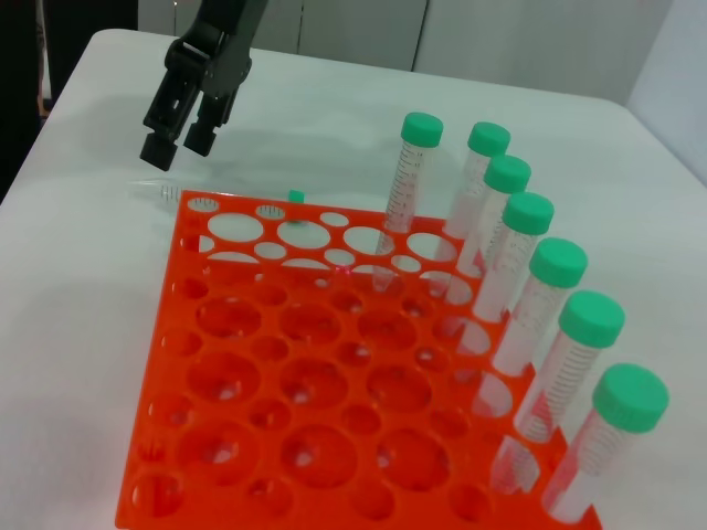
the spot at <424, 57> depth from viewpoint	181 cm
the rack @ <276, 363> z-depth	29 cm
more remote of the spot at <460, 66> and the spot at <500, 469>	the spot at <460, 66>
